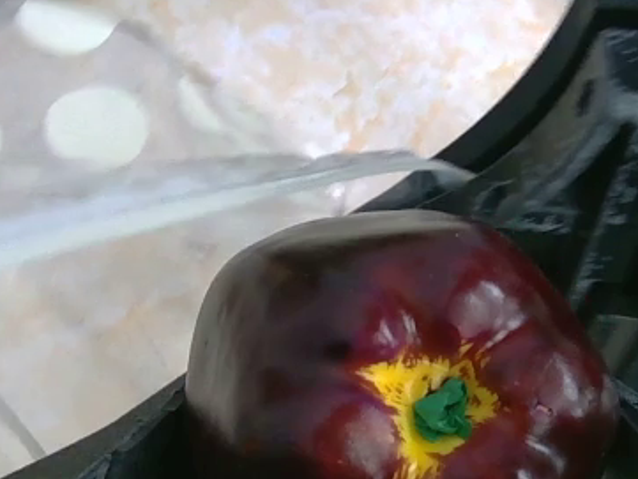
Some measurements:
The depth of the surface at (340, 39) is 47.8 centimetres.
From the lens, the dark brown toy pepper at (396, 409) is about 8.9 centimetres away.
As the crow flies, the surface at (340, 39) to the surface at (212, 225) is 17.5 centimetres.
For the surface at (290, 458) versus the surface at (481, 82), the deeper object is the surface at (481, 82).
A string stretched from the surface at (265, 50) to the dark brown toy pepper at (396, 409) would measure 38.7 centimetres.
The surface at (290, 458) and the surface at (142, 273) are 28.0 centimetres apart.
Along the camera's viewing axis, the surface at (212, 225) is 38.0 centimetres out.
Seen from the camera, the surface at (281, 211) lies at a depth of 38.9 centimetres.
